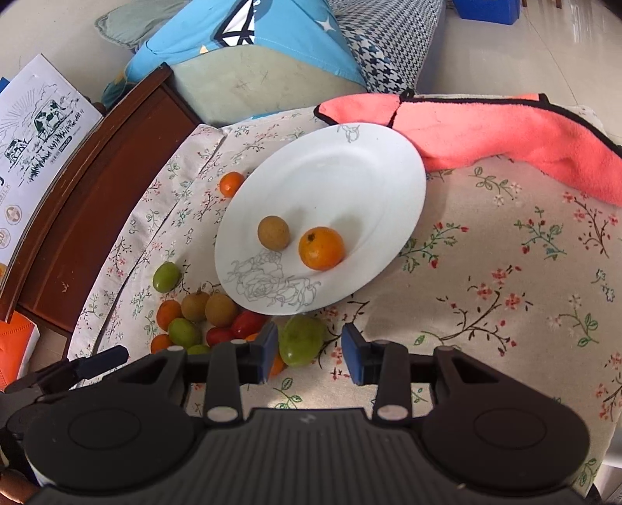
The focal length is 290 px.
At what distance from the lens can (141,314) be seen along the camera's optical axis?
306 millimetres

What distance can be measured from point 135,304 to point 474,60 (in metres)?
1.287

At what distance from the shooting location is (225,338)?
0.693 feet

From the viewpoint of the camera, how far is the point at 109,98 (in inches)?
19.68

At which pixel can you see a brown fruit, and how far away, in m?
(274,232), 0.231 m

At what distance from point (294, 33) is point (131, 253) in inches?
14.91

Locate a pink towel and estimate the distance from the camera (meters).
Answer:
[485, 128], 0.171 meters

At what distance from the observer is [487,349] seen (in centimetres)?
13.8

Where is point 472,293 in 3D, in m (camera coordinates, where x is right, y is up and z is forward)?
(0.104, -0.020, 0.159)

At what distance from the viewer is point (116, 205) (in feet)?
1.249

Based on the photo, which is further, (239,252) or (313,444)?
(239,252)

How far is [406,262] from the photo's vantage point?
0.192m

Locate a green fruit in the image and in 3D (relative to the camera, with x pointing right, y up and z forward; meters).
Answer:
(301, 338), at (-0.003, -0.047, 0.174)

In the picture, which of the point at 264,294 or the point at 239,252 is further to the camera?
the point at 239,252

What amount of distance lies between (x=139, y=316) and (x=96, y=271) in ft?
0.476

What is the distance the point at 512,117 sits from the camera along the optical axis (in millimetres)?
153

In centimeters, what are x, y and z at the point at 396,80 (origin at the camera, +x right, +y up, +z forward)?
(15.1, 30.5, 40.1)

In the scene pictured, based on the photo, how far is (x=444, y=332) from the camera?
0.512 feet

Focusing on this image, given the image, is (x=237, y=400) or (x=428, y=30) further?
(x=428, y=30)

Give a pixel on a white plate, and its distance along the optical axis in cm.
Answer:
(349,174), 24.9 cm

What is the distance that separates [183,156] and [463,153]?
1.356 ft

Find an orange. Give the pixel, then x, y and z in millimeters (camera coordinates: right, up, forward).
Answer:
(322, 248), at (10, 9, 191)
